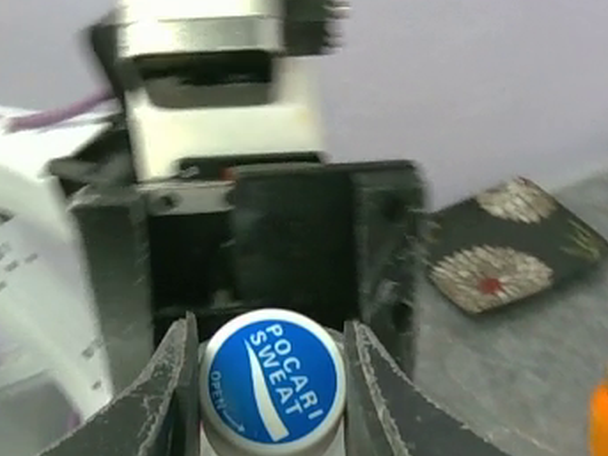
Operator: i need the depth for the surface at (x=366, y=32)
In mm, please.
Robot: 802mm
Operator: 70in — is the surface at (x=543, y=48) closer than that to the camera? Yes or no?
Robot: yes
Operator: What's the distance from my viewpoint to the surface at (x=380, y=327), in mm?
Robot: 212mm
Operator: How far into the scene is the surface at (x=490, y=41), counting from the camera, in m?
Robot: 0.852m
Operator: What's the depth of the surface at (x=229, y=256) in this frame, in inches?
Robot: 9.4in
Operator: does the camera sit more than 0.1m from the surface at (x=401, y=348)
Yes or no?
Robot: yes
